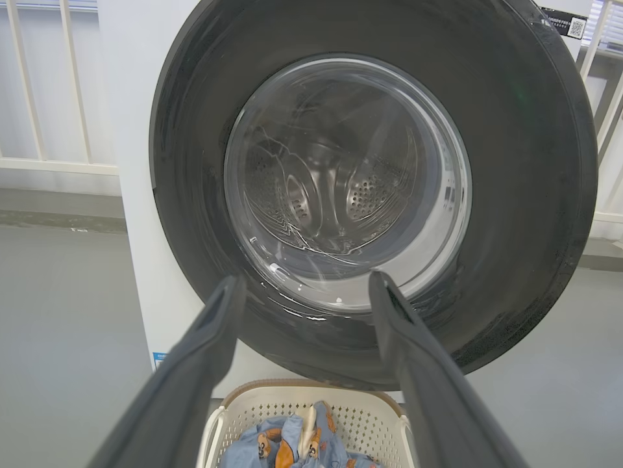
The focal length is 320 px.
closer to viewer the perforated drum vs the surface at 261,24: the surface at 261,24
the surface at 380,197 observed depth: 0.478 m
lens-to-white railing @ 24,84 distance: 1.034 m
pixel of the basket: 355,416
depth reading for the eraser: eraser not visible
